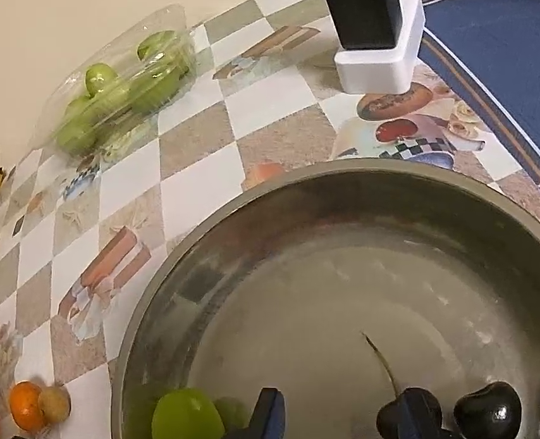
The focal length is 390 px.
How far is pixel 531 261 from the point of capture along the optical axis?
13.7 cm

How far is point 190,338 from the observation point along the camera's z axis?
0.206 metres

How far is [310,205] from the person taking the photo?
203mm

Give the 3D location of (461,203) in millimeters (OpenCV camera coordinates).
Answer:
(86, -10, 162)

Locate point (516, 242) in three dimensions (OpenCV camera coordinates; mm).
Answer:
(105, 6, 143)

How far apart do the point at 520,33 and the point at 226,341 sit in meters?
0.319

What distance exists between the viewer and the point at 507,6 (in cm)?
27.2

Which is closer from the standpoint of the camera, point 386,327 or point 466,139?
point 386,327

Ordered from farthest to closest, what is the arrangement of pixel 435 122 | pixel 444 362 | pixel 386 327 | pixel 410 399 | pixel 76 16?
1. pixel 76 16
2. pixel 435 122
3. pixel 386 327
4. pixel 444 362
5. pixel 410 399

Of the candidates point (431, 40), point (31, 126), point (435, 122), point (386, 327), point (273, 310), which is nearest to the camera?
point (386, 327)

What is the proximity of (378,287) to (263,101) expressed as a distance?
18.4cm

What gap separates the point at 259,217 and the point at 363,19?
144mm

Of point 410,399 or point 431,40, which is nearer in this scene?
point 410,399

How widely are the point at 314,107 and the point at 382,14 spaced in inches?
3.37

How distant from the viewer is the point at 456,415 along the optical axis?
0.127 meters

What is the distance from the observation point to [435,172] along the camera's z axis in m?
0.170

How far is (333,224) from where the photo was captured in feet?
0.669

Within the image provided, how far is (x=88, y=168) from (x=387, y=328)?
332 mm

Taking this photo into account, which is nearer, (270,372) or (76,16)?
(270,372)

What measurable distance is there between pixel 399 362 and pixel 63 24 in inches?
20.40

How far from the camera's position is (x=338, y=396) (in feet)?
0.543

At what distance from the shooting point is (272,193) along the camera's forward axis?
20.2 centimetres

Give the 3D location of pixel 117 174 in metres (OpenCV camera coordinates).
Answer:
(-0.140, -0.046, 0.336)
